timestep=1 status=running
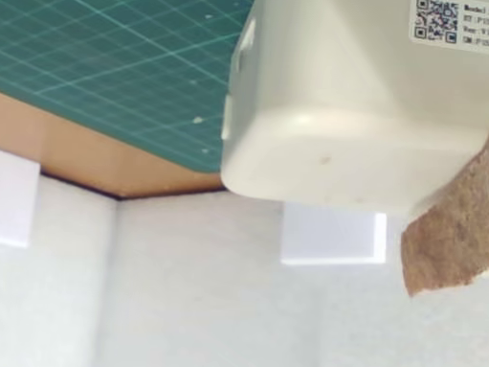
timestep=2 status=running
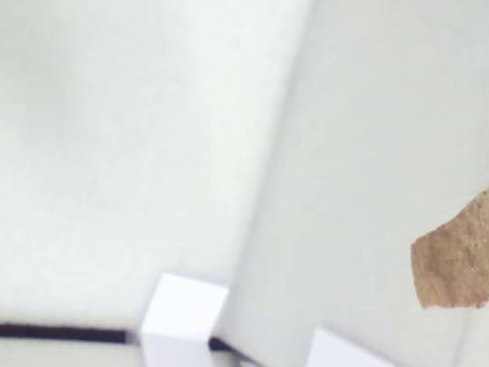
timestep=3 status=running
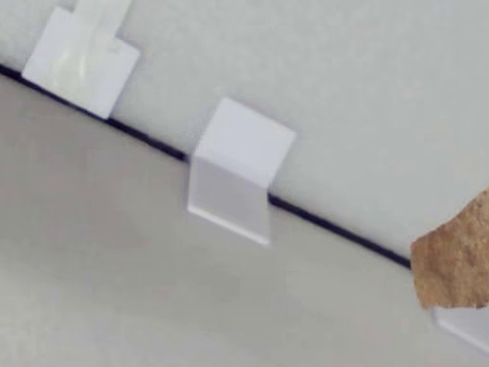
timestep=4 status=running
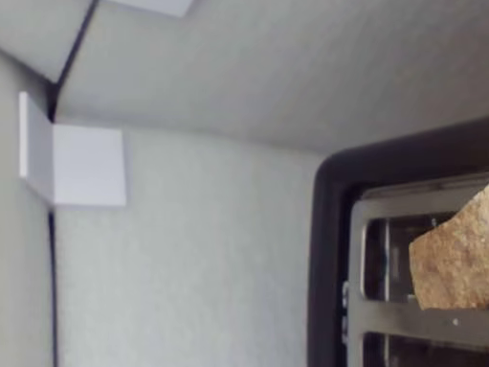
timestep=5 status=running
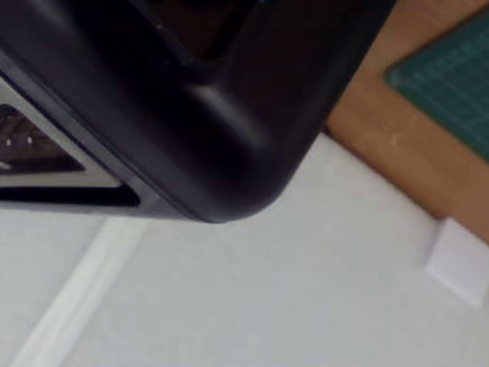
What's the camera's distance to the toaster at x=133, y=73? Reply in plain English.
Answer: 27.7cm, roughly.
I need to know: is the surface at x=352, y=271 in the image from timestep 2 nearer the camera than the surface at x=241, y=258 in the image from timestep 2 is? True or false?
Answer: true
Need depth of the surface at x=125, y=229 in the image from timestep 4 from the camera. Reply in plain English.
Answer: The surface at x=125, y=229 in the image from timestep 4 sits about 60.9cm away.
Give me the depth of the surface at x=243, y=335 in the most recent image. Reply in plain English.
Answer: 69.4cm or so.
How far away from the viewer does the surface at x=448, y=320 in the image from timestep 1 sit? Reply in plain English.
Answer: About 42.5cm.
